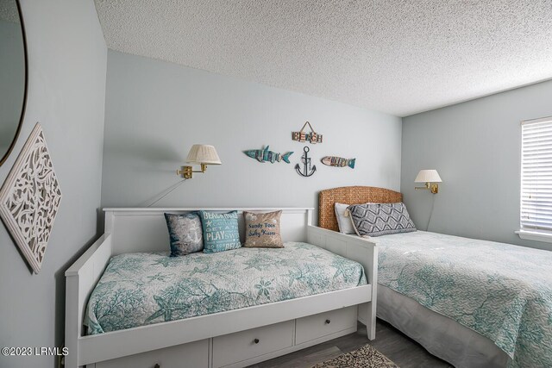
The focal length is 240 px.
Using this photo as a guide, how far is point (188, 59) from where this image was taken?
2.22 m

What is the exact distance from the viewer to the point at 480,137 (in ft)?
9.39

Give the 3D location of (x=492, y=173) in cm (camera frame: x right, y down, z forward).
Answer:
(249, -12, 275)

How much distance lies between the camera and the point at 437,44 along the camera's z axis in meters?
1.87

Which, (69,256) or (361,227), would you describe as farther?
(361,227)

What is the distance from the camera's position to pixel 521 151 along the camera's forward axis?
2.55m

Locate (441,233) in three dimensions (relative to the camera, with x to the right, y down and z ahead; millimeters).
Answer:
(2220, 661, 3221)

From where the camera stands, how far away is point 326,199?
118 inches

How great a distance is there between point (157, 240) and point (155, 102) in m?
1.25

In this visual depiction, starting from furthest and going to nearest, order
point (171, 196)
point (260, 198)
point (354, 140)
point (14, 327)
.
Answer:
point (354, 140) → point (260, 198) → point (171, 196) → point (14, 327)

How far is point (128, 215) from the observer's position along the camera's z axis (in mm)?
2047

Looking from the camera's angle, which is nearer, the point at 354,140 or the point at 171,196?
the point at 171,196

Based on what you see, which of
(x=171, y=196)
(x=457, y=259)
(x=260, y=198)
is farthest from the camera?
(x=260, y=198)

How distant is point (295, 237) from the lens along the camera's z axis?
107 inches

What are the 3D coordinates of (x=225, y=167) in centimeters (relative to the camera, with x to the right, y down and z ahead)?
(-53, -17, 249)

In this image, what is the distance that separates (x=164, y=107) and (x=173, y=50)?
0.50m

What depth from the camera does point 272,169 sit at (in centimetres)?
274

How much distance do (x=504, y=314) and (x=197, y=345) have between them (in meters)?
1.81

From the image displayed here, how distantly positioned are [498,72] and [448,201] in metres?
1.55

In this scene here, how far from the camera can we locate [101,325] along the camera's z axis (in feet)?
3.87

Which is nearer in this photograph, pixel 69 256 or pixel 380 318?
pixel 69 256

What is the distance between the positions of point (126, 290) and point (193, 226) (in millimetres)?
785

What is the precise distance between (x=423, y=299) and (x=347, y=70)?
2097 millimetres
